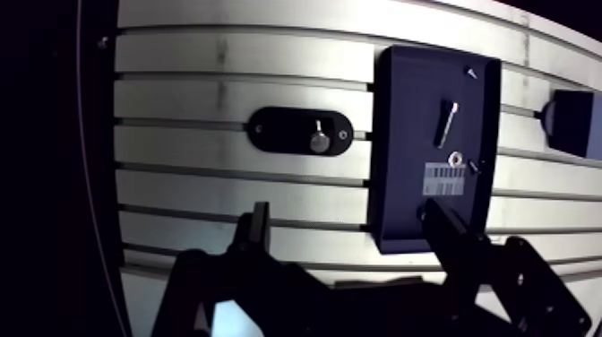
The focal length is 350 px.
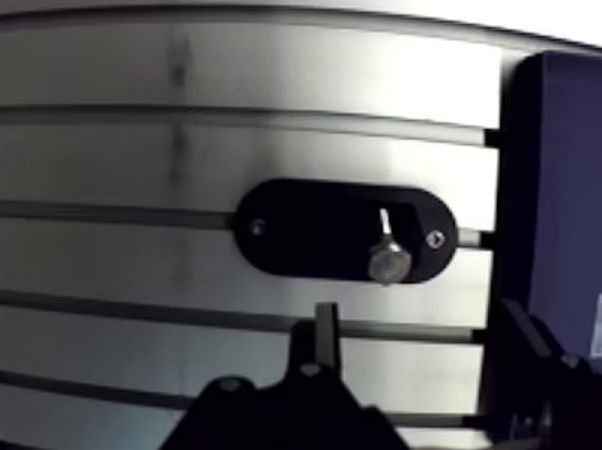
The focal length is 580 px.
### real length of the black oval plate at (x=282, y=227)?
The estimate for the length of the black oval plate at (x=282, y=227) is 108 mm.

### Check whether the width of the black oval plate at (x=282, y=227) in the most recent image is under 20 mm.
No.

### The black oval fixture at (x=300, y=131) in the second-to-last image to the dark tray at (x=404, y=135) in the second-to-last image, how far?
The dark tray at (x=404, y=135) in the second-to-last image lies at a distance from the black oval fixture at (x=300, y=131) in the second-to-last image of about 106 mm.

